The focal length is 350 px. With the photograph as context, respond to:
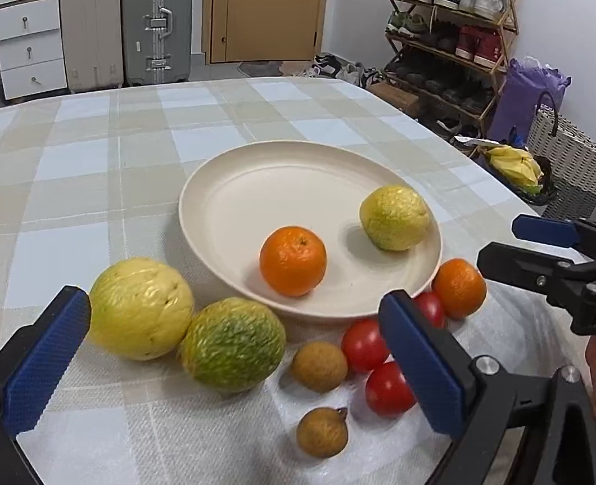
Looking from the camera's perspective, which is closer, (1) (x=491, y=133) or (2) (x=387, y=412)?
(2) (x=387, y=412)

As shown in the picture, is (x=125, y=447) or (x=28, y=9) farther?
(x=28, y=9)

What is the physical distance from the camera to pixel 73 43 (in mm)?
1356

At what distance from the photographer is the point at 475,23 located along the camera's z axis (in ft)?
4.955

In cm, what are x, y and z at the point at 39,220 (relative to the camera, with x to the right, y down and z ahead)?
(-24.3, -1.3, 26.2)

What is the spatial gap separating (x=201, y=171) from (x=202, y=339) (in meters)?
0.189

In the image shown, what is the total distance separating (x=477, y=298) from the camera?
0.806ft

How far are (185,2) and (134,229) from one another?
6.216 feet

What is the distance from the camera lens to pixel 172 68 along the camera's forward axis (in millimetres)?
1758

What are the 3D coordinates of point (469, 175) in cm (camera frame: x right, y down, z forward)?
(26.3, -8.9, 47.1)

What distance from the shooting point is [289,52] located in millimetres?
2914

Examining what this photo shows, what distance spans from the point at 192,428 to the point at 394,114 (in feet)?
1.988

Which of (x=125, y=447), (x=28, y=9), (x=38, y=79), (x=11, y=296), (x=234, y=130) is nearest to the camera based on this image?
(x=125, y=447)

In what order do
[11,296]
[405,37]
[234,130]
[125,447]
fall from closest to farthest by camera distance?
[125,447]
[11,296]
[234,130]
[405,37]

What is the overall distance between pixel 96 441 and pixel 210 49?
3053 millimetres

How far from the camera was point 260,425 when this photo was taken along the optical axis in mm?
185

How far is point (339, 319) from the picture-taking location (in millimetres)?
221

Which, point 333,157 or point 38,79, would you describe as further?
point 38,79

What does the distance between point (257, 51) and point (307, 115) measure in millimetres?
2720

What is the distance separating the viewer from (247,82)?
61.9 cm

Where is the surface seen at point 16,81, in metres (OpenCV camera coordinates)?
(-1.564, -0.872, 1.305)

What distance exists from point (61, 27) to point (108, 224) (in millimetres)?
1833

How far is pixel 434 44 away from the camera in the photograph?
170.4 centimetres
